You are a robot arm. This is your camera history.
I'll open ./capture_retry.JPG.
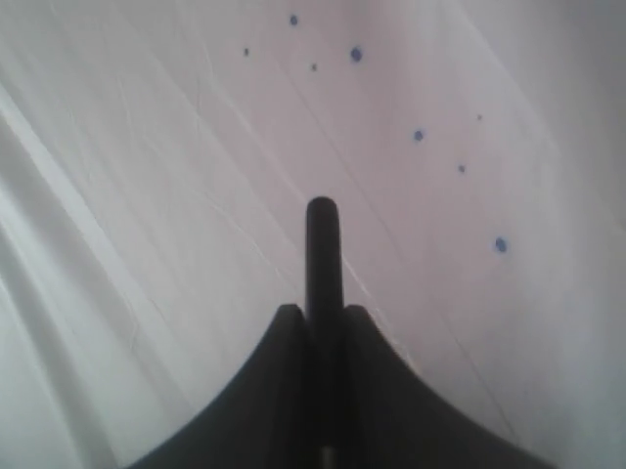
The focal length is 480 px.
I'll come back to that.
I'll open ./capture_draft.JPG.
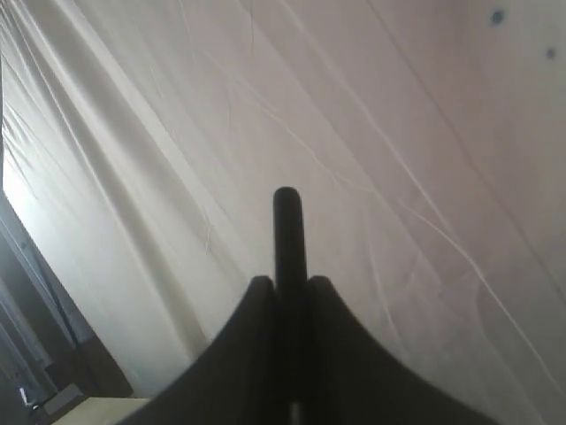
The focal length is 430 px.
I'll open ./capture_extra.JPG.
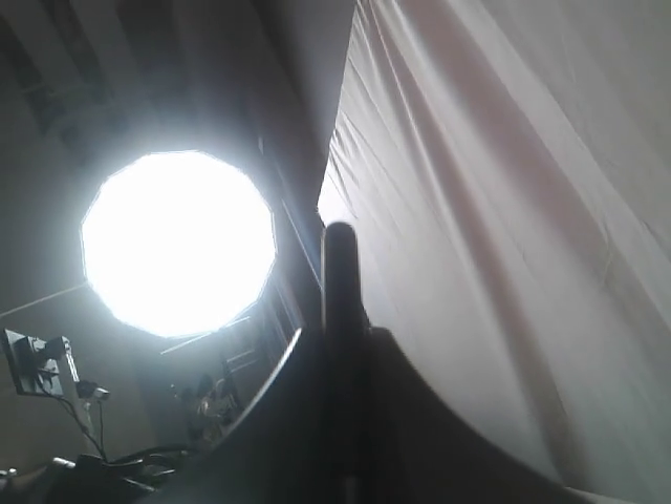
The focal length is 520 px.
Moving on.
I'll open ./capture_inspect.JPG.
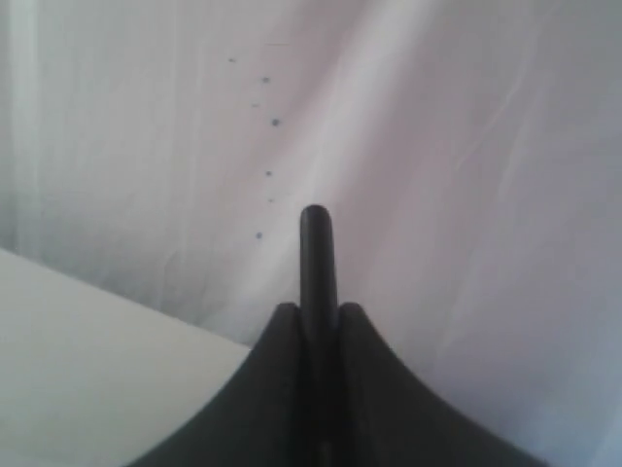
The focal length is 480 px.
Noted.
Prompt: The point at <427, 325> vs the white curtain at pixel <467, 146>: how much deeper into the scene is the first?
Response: 9.7 cm.

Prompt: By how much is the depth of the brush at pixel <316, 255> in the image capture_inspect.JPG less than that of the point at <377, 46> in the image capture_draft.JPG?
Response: 24.8 cm.

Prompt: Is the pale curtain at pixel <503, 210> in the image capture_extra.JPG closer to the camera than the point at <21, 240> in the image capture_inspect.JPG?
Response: Yes.

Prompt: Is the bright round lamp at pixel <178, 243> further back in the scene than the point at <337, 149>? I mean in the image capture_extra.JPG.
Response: Yes.

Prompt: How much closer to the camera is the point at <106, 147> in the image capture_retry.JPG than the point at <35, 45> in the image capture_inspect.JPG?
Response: 21.4 cm.

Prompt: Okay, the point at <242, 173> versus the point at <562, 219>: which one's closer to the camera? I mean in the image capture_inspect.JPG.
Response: The point at <562, 219>.

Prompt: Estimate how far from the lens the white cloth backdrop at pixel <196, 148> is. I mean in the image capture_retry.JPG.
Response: 52.0 cm.

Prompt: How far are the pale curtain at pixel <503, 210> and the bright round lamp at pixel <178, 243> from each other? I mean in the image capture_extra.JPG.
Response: 199.4 cm.

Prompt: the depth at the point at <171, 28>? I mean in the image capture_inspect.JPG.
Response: 72.2 cm.

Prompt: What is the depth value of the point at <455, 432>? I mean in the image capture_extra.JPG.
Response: 7.5 cm.

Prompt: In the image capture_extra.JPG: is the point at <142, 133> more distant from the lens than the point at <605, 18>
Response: Yes.

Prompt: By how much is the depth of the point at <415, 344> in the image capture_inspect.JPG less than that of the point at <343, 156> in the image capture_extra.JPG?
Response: 89.0 cm.

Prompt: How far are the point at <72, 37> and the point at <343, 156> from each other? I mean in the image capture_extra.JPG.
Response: 214.7 cm.

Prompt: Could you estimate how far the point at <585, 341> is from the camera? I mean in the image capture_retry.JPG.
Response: 35.3 cm.

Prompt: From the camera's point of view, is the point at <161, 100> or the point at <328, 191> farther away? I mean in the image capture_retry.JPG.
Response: The point at <161, 100>.

